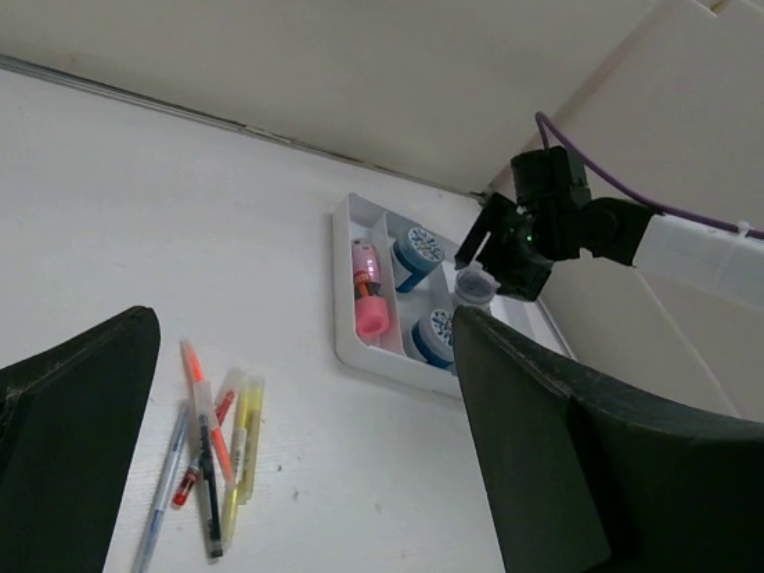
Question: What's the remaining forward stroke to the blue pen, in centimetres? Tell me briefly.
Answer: About 8.3 centimetres, forward only.

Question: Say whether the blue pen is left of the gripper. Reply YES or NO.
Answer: YES

